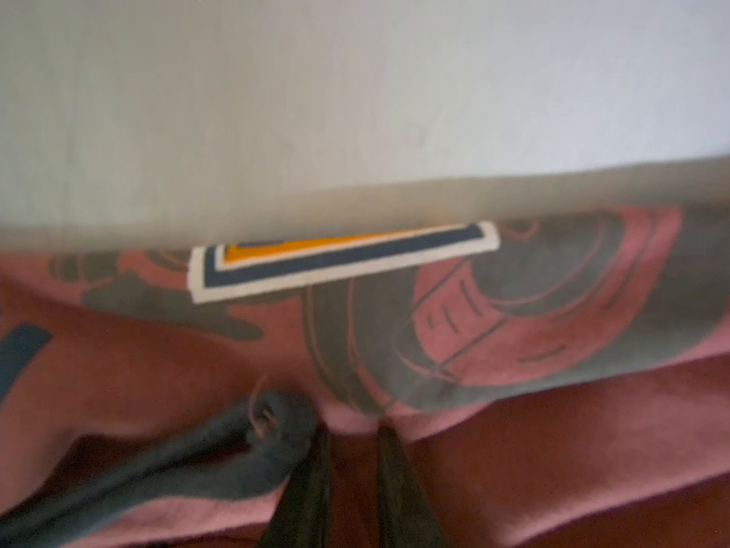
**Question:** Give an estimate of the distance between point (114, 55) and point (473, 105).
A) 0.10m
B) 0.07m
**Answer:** B

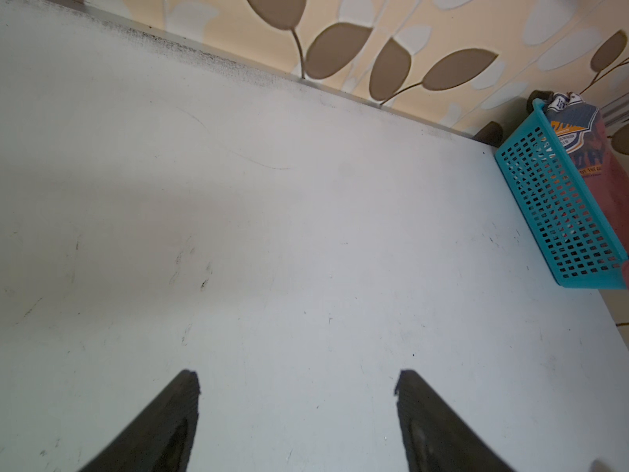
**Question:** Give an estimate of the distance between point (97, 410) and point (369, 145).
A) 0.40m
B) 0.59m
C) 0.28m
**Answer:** A

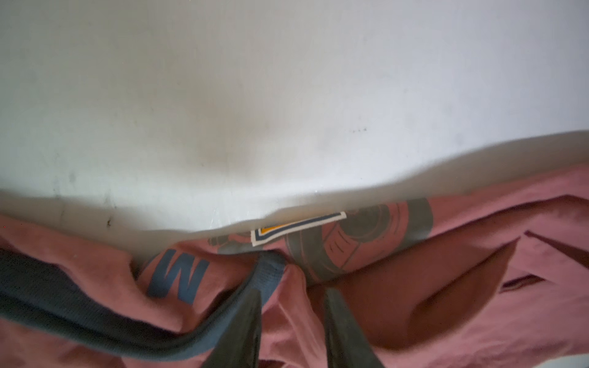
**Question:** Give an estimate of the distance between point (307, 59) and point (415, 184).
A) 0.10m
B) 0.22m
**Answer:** A

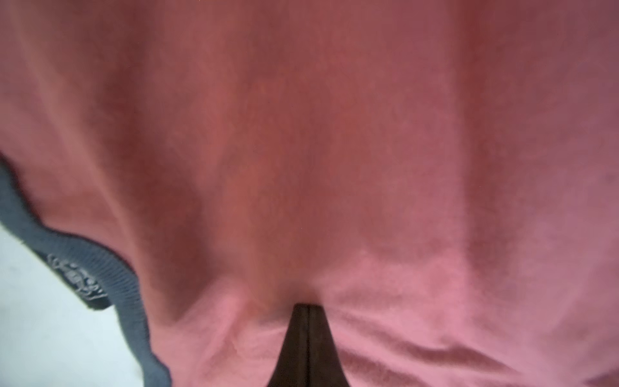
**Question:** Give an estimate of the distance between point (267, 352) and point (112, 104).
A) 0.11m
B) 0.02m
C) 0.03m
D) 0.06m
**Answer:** A

